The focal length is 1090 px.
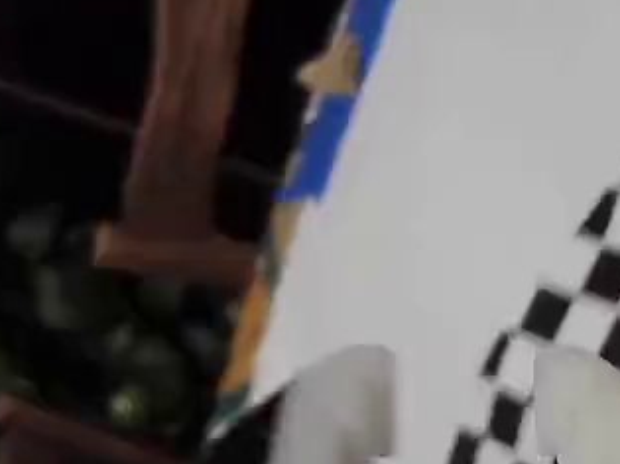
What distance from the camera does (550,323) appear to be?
351mm

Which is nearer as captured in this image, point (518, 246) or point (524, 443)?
point (524, 443)

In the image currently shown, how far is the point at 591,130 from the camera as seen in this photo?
364 millimetres

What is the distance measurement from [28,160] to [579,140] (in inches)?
29.92

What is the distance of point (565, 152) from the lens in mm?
374

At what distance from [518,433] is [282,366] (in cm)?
20.3

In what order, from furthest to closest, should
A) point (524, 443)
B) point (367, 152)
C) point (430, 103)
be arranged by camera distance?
1. point (367, 152)
2. point (430, 103)
3. point (524, 443)

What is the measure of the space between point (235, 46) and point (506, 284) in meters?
0.305

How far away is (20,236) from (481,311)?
0.666 m

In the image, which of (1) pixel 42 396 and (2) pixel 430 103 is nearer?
(2) pixel 430 103

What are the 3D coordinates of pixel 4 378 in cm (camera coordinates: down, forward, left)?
(13.4, 93.4, 28.2)

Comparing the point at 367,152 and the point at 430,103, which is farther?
the point at 367,152

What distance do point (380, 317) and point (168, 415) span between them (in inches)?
22.02

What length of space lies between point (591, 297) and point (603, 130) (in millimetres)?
60

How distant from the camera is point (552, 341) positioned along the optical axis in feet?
1.138

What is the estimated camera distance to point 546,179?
0.379 m

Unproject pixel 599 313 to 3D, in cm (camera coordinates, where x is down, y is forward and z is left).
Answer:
(2.6, 33.2, -9.1)

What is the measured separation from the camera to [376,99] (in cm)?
51.7

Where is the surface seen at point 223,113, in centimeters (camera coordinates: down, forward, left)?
(-7.0, 63.8, 5.2)

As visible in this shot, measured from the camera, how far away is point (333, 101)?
56.0cm

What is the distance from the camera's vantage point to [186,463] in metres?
0.826

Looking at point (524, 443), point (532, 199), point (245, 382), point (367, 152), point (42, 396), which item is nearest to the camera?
point (524, 443)

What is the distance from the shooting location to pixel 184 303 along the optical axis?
1010mm
